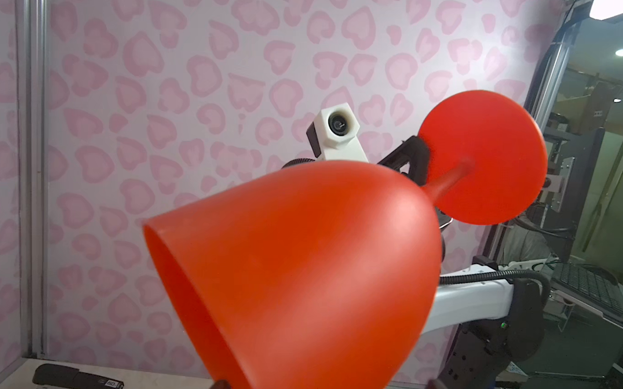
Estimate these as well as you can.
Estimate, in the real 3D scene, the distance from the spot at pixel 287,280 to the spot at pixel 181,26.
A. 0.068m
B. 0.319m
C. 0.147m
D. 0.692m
D.
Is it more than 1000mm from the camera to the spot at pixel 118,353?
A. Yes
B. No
B.
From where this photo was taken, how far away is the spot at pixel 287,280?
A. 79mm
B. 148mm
A.
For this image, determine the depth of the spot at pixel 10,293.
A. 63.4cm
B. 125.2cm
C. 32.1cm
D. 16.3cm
A.
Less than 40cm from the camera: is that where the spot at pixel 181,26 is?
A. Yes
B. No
B.
